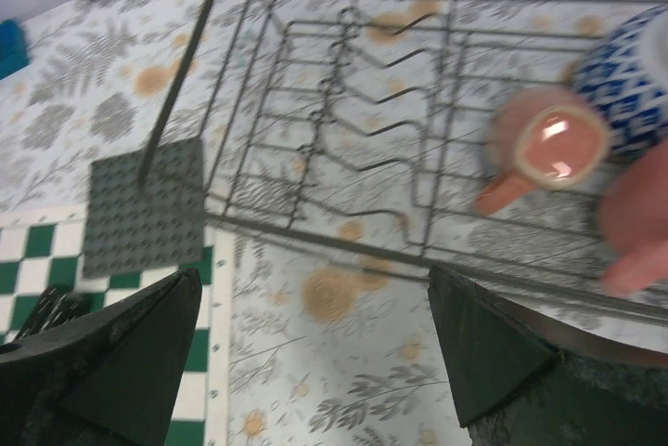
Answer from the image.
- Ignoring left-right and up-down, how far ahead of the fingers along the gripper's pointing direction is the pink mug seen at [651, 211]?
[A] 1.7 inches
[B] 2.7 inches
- [B]
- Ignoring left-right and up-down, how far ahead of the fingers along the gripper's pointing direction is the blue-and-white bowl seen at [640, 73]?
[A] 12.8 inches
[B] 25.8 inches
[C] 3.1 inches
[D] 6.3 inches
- [D]
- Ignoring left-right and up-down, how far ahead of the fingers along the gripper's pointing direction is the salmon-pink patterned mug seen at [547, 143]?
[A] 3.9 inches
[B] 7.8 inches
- [A]
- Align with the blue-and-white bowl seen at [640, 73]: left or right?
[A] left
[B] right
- [B]
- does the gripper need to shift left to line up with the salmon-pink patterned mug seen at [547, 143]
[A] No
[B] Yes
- [A]
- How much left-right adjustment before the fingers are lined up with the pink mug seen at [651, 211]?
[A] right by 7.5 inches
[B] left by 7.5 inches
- [A]
